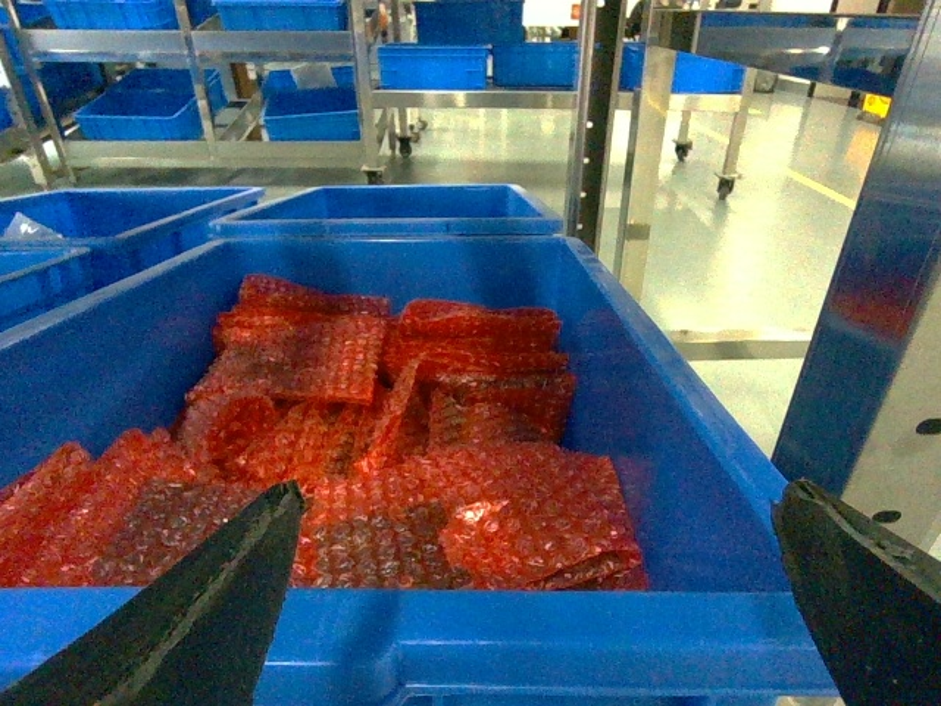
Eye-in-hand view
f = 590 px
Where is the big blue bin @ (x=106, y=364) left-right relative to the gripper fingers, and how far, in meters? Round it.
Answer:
Left by 0.25 meters
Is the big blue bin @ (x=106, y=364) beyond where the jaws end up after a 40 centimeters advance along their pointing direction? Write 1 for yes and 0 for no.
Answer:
0
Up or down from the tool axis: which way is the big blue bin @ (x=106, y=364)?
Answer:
Down
